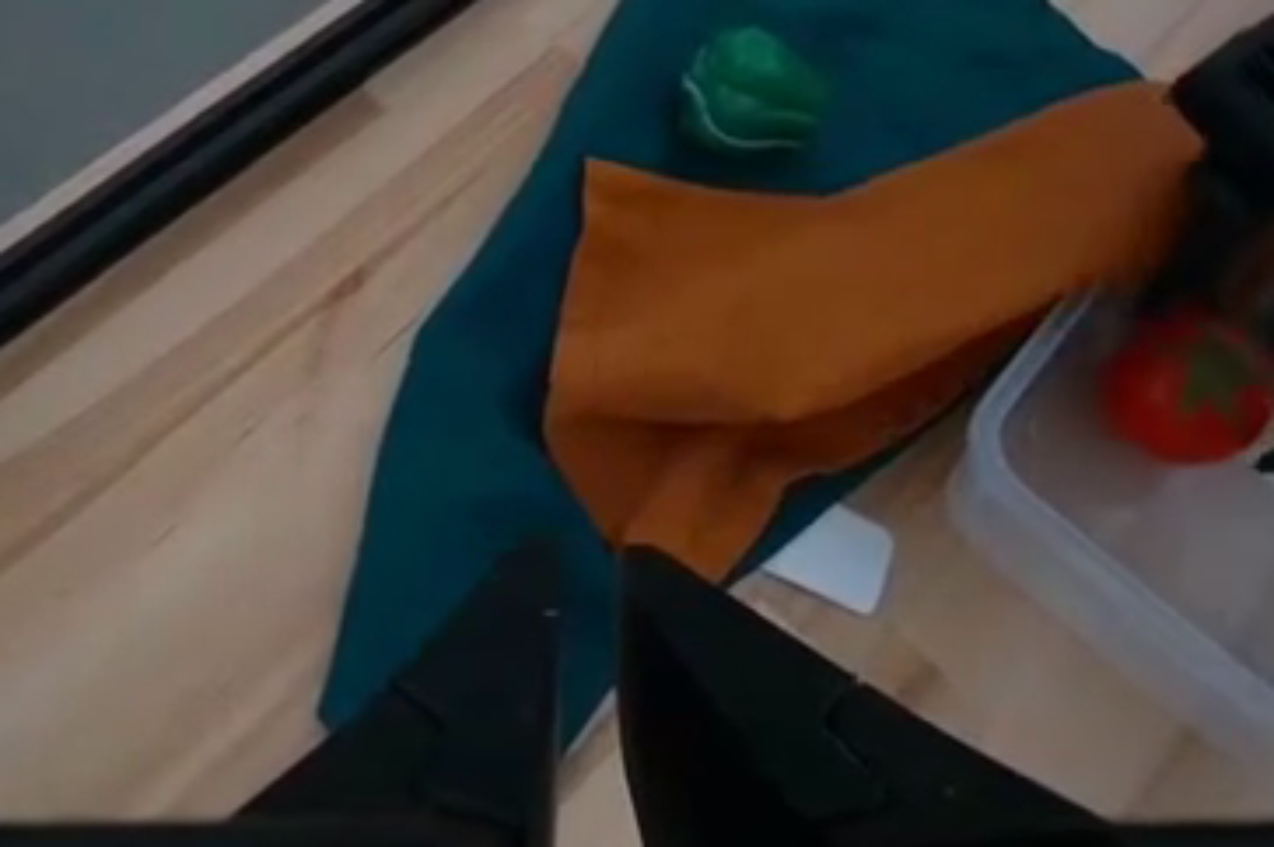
Question: If only the right half of the picture were blacked out, would the red tomato at x=1188, y=376 be mostly blacked out too?
Answer: Yes.

Question: If the gripper were lined up over the bright green toy fruit at x=750, y=85 but meant to reach the red tomato at x=1188, y=376, which way should it shift in the image, left or right?
Answer: Right.

